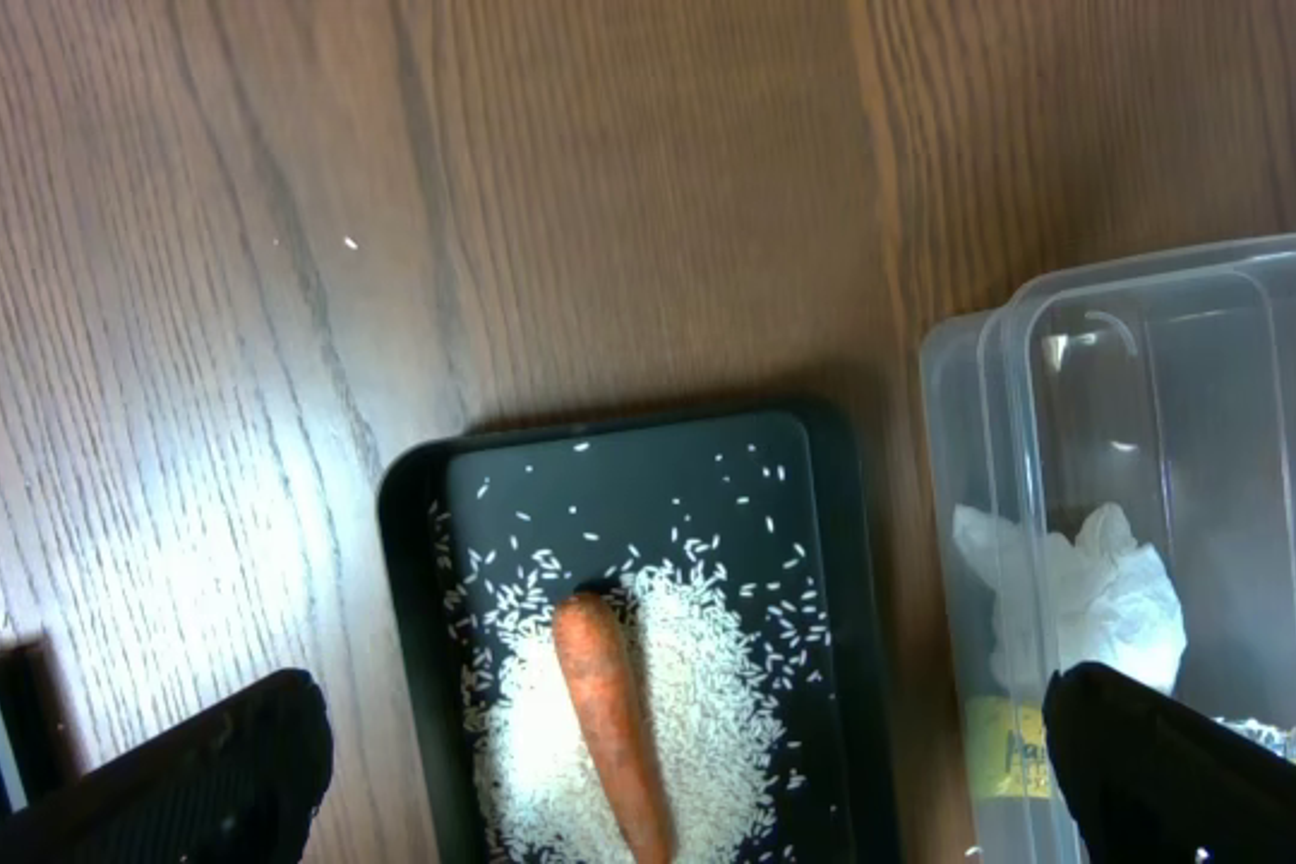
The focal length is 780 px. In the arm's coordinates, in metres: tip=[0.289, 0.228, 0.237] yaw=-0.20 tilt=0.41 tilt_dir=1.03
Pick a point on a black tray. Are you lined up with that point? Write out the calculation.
Black tray: at (610, 469)
Where the gripper would land: (598, 469)
Gap right in the picture: about 0.005 m
Gap up in the picture: about 0.000 m
Picture right, in the arm's axes = (cos(yaw), sin(yaw)) = (cos(-0.20), sin(-0.20)) = (0.980, -0.199)
Picture up, in the arm's axes = (-sin(yaw), cos(yaw)) = (0.199, 0.980)
Move = gap right * picture right + gap up * picture up = 0.005 * (0.980, -0.199) + 0.000 * (0.199, 0.980) = (0.005, -0.001) m
New position = tip + move = (0.289, 0.228) + (0.005, -0.001) = (0.294, 0.227) m
Length of the move = sqrt(0.005^2 + (-0.001)^2) = 0.005 m
Lined up (within 0.02 m)? 0.005 < 0.02, so yes
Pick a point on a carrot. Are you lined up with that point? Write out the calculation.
Carrot: at (589, 644)
Where the gripper would land: (598, 469)
Gap right in the picture: about -0.005 m
Gap up in the picture: about -0.068 m
Picture right, in the arm's axes = (cos(yaw), sin(yaw)) = (cos(-0.20), sin(-0.20)) = (0.980, -0.199)
Picture up, in the arm's axes = (-sin(yaw), cos(yaw)) = (0.199, 0.980)
Move = gap right * picture right + gap up * picture up = -0.005 * (0.980, -0.199) + (-0.068) * (0.199, 0.980) = (-0.018, -0.066) m
New position = tip + move = (0.289, 0.228) + (-0.018, -0.066) = (0.271, 0.162) m
Length of the move = sqrt((-0.018)^2 + (-0.066)^2) = 0.068 m
Lined up (within 0.02 m)? 0.068 >= 0.02, so no
